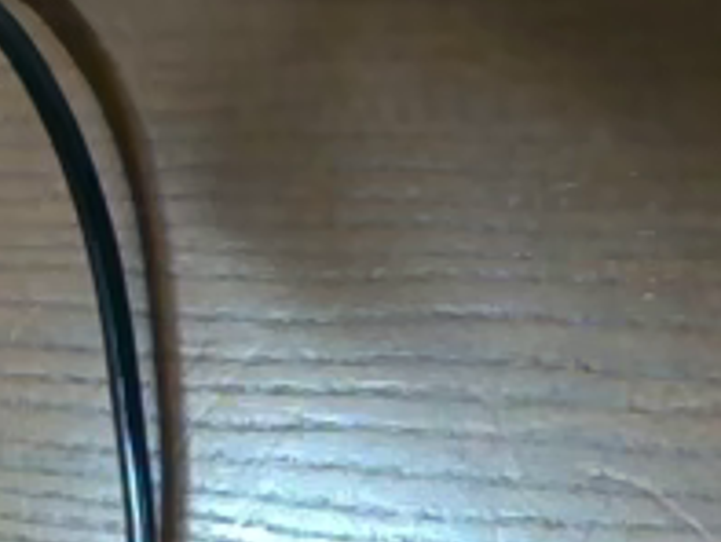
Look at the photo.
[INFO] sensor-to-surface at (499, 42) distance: 0.155 metres
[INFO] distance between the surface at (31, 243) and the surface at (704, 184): 0.091 metres
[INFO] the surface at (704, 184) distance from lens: 0.153 metres
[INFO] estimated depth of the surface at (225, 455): 0.167 metres
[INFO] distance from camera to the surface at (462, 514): 0.162 metres
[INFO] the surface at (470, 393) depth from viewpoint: 0.160 metres
